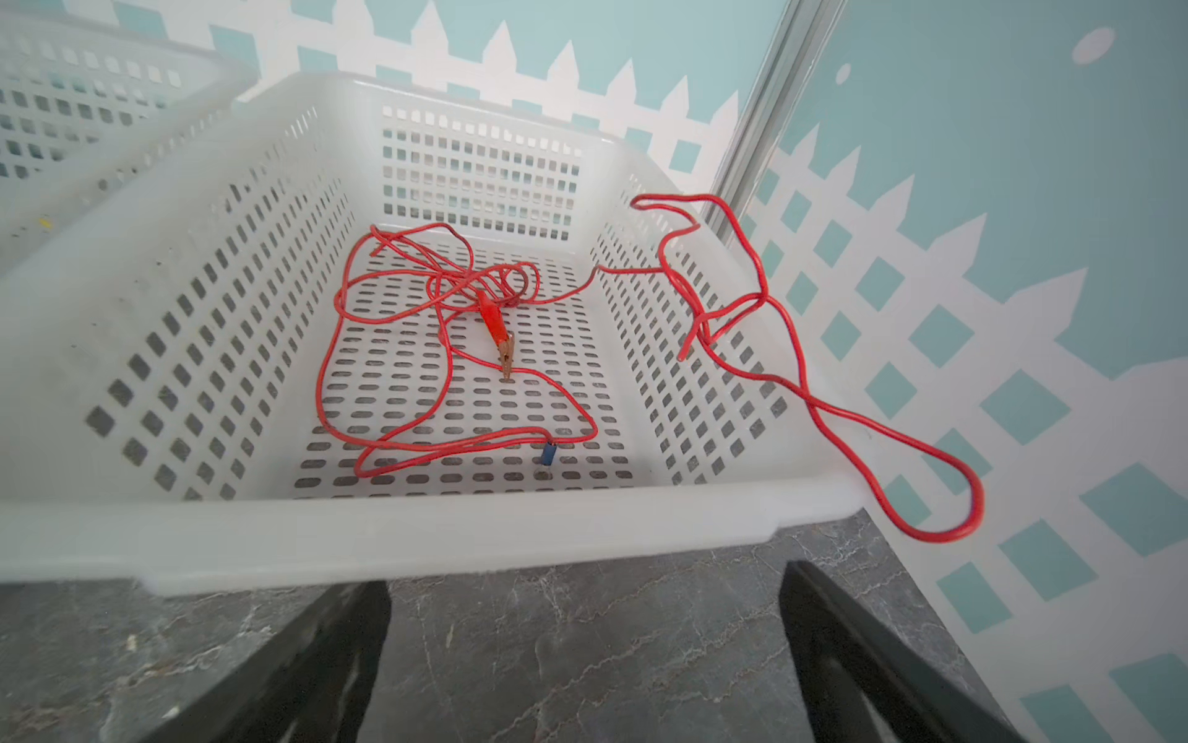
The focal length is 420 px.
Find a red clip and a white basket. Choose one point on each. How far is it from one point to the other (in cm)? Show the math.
Red clip: at (505, 342), depth ≈ 27.1 cm
White basket: at (167, 318), depth ≈ 14.2 cm
Difference in the image plane ≈ 9.1 cm
Depth difference = 27.1 − 14.2 = 12.9 cm
Total distance = √(difference in the image plane² + depth difference²) = √(9.1² + 12.9²) = 15.8 cm
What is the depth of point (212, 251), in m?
0.168
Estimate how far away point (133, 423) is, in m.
0.125
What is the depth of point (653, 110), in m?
0.433
